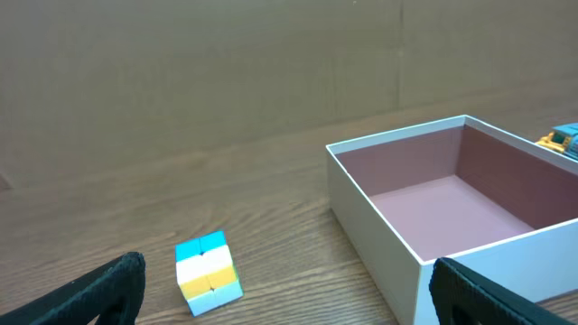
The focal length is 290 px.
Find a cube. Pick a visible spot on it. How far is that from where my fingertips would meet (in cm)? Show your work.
Where the fingertips would meet: pixel (287, 267), depth: about 9.5 cm
Cube: pixel (208, 278), depth: about 25.9 cm
Ahead = object depth - fingertip depth = 25.9 - 9.5 = 16.4 cm
Right of the fingertips: about -7.2 cm
Down from the fingertips: about 6.8 cm
Total distance = sqrt(ahead^2 + right^2 + down^2) = sqrt(16.4^2 + (-7.2)^2 + 6.8^2) = 19.2 cm
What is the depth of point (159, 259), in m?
0.348
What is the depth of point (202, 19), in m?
0.500
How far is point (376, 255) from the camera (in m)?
0.261
